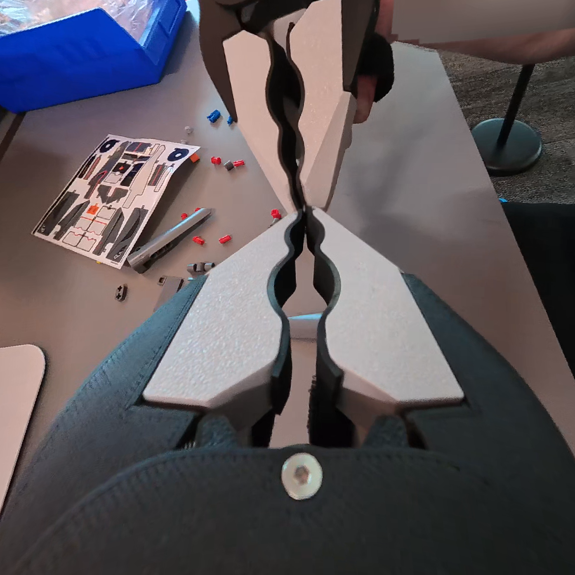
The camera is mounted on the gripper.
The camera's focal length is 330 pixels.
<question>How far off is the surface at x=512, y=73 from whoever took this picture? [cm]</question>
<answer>Its depth is about 113.9cm.</answer>
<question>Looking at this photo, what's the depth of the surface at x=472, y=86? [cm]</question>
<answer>It's roughly 117.2cm from the lens.</answer>
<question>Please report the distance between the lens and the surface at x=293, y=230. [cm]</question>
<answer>Close to 11.7cm.</answer>
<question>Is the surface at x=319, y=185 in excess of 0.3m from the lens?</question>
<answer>no</answer>
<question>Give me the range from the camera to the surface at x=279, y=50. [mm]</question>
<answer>It's 149mm away.</answer>
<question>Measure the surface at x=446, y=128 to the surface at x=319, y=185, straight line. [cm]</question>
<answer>approx 20.0cm</answer>
